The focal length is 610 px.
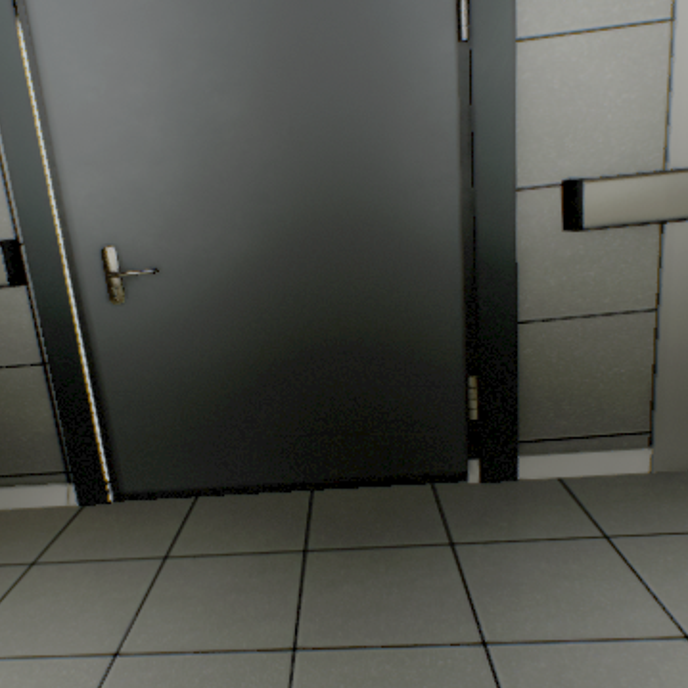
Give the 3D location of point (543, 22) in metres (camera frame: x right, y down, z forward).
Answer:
(0.66, -1.08, 2.22)

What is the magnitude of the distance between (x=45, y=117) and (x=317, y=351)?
1.35 metres

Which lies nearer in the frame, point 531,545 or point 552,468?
point 531,545

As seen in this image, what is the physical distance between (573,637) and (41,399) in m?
2.14

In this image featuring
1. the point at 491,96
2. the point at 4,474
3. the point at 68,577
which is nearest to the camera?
the point at 68,577

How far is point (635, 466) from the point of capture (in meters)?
2.53

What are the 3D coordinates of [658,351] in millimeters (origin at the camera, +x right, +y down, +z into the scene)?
(1171, 40, 2432)

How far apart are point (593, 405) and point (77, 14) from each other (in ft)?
7.89

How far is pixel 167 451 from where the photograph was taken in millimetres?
2515

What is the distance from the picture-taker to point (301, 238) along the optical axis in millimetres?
2342

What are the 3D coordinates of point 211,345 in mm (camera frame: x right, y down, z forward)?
(-539, 14, 2423)

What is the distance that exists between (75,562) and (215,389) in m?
0.83

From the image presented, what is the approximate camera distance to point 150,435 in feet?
8.20

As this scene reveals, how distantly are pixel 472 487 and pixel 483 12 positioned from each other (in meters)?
1.72

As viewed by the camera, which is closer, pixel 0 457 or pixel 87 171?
pixel 87 171

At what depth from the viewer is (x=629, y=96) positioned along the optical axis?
89.6 inches

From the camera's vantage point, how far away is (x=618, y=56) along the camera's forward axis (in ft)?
7.37

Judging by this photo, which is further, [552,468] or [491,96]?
[552,468]

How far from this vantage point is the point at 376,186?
7.57 ft

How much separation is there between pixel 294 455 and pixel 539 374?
1027 millimetres

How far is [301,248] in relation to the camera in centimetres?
235

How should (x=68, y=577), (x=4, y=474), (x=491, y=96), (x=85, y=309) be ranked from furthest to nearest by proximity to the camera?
(x=4, y=474)
(x=85, y=309)
(x=491, y=96)
(x=68, y=577)

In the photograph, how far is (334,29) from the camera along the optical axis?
2201 mm
